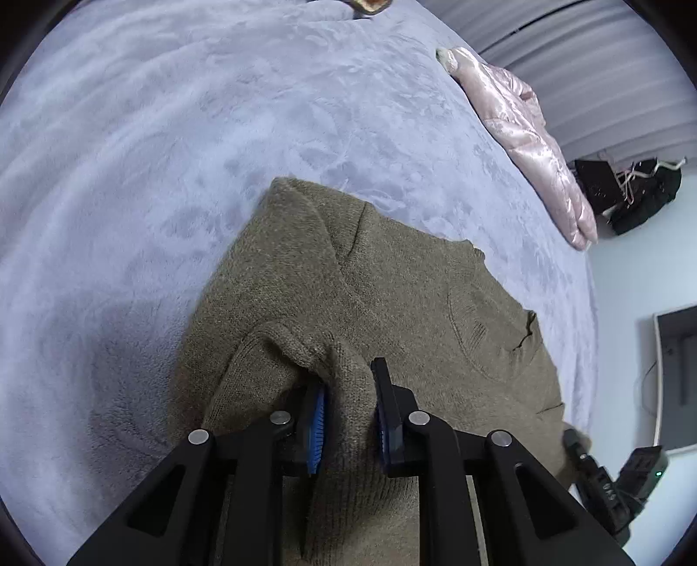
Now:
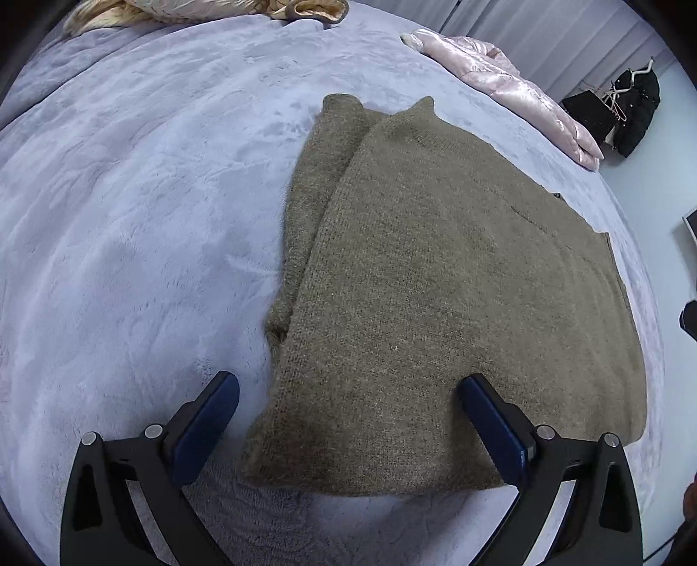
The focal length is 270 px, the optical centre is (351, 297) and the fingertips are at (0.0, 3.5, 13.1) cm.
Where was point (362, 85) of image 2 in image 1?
[350, 127]
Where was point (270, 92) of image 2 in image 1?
[209, 130]
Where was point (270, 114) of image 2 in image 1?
[190, 182]
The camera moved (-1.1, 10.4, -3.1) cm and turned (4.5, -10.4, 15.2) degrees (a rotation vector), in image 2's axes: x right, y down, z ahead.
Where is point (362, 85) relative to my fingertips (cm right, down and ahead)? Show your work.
Same point in image 1: (350, 127)
Lens distortion: too large to triangulate
Estimated depth ≈ 20.9 cm
Right of the camera ≈ 1.1 cm
Down from the camera ≈ -21.4 cm
Offset = (right, down, depth) - fingertips = (1.1, -21.4, 20.9) - (0.0, 3.5, 13.1) = (1.1, -24.9, 7.8) cm
If I closed now, would that point be between the fingertips? no
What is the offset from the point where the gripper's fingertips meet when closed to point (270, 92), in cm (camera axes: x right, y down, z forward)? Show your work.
Same point in image 1: (209, 130)
Lens distortion: too large to triangulate
Estimated depth ≈ 16.0 cm
Right of the camera ≈ -6.4 cm
Down from the camera ≈ -16.2 cm
Offset = (right, down, depth) - fingertips = (-6.4, -16.2, 16.0) - (0.0, 3.5, 13.1) = (-6.4, -19.7, 2.9) cm
If I closed now, would that point be between the fingertips? no
